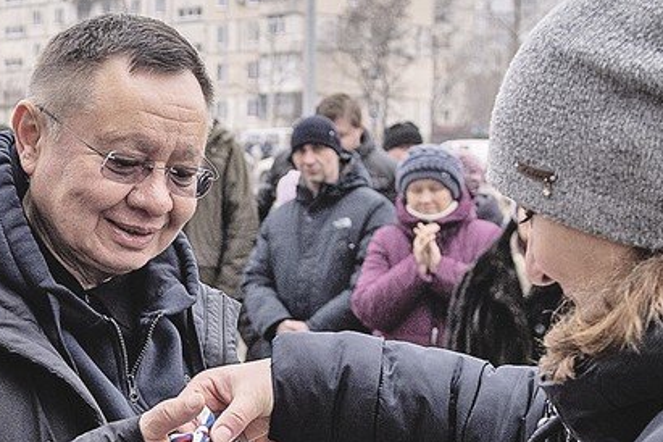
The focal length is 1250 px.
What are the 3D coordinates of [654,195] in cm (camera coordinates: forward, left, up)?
(146, -36, 3)

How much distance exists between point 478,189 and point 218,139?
1.50m

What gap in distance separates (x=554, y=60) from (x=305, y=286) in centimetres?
468

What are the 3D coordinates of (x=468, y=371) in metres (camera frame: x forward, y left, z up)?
(2.19, -0.23, -0.26)

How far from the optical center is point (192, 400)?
1878mm

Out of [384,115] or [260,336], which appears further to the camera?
[384,115]

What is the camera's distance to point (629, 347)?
138 cm

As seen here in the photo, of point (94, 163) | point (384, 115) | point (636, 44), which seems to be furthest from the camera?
point (384, 115)

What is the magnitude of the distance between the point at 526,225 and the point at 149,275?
3.04ft

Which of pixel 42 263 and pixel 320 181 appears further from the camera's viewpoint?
pixel 320 181

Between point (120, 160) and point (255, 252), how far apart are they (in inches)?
161

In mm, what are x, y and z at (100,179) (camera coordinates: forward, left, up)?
(2279, 425, 77)

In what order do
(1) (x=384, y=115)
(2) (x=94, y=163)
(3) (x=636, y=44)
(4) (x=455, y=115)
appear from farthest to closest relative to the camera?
(4) (x=455, y=115) → (1) (x=384, y=115) → (2) (x=94, y=163) → (3) (x=636, y=44)

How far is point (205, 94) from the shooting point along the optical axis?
96.8 inches

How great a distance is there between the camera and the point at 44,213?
2.30m

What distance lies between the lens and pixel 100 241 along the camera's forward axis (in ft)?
7.49

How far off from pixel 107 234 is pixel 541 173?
996 millimetres

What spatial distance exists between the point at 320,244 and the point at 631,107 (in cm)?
474

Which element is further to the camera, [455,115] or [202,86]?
[455,115]

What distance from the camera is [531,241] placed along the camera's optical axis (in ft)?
5.34

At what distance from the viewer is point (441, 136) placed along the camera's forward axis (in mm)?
52283

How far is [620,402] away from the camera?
1.42 metres

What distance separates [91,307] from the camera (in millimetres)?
2208
